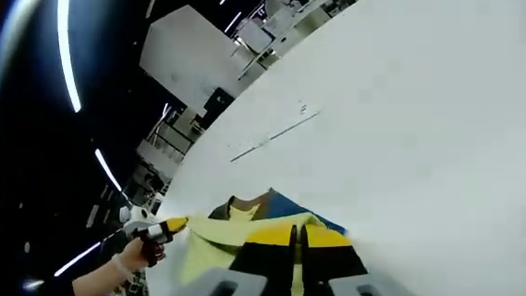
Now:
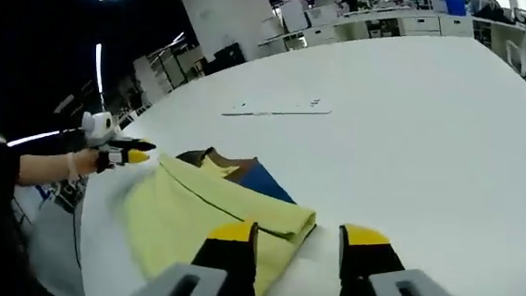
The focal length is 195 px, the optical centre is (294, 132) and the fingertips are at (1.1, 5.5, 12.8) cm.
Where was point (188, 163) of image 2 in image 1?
[218, 220]
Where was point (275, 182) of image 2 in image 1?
[294, 203]
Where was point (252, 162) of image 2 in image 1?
[269, 194]
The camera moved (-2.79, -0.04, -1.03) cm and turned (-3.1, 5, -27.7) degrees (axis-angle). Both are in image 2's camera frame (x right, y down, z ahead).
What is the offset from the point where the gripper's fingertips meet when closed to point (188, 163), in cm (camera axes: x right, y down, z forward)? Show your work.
In image 1: (218, 220)
Lens distortion: too large to triangulate
Estimated depth ≈ 30.2 cm
Right of the camera ≈ -18.7 cm
Down from the camera ≈ 5.4 cm
From the fingertips = (right, down, depth) - fingertips = (-18.7, 5.4, 30.2) - (1.1, 5.5, 12.8) = (-19.8, -0.1, 17.4) cm
Between the fingers? no
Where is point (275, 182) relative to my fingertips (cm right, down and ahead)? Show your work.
In image 1: (294, 203)
Lens distortion: small
Corrected for the turn = (294, 203) rotated by (3.1, -5, 27.7) degrees = (247, 180)
Shift in x = 247 - 275 = -28 px
Pixels from centre = 247 - 294 = -47 px
Depth = (focal length × move right - pixels from centre × move ahead) / shift = (195 × (-2.79) - (-47) × (-1.03)) / (-28) = (-544.05 - 48.41) / (-28) = -592.46 / (-28) = 21.2 cm
Right of the camera ≈ -2.1 cm
Down from the camera ≈ 5.6 cm
From the fingertips = (right, down, depth) - fingertips = (-2.1, 5.6, 21.2) - (1.1, 5.5, 12.8) = (-3.2, 0.1, 8.4) cm
Between the fingers? no
